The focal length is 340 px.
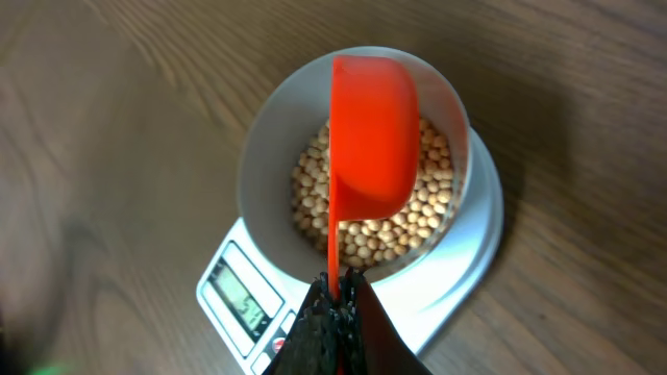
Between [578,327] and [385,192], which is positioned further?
[578,327]

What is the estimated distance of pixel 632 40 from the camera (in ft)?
0.624

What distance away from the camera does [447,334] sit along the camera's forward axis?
196 millimetres

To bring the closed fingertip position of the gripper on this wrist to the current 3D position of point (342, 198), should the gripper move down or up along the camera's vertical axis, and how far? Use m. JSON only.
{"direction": "up", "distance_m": 0.031}

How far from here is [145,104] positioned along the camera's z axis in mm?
390

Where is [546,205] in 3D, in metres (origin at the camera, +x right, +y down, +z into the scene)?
(0.122, 0.011, 0.189)

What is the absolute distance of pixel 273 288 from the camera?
0.757 feet

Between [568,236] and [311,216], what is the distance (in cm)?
14.1

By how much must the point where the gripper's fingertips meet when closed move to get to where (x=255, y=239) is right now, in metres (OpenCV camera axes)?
(-0.037, -0.008, 0.076)

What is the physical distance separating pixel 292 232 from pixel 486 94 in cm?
15.3

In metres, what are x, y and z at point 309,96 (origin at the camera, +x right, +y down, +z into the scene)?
(-0.012, -0.051, 0.194)

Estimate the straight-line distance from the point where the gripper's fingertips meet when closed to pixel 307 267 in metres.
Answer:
0.077

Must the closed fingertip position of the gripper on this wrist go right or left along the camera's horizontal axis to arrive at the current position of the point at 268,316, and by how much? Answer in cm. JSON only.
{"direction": "left", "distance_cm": 4.2}

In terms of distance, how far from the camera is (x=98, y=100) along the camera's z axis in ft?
1.452

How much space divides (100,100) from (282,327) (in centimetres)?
40.3

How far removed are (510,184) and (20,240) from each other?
582 mm

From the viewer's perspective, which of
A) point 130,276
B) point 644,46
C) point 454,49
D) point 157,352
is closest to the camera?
point 644,46

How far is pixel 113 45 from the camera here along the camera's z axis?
1.512ft

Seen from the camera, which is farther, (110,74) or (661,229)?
(110,74)

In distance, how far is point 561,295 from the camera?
0.177 metres

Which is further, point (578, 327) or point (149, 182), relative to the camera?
point (149, 182)

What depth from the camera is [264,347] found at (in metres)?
0.228

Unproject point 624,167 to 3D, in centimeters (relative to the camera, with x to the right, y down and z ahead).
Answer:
(15.6, -1.0, 17.8)

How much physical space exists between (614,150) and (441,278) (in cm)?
11.9

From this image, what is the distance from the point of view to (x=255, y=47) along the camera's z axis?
0.329 metres

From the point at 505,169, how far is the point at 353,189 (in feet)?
0.456

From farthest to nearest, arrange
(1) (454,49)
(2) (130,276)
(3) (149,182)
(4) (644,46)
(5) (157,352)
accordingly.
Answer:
(3) (149,182)
(2) (130,276)
(5) (157,352)
(1) (454,49)
(4) (644,46)
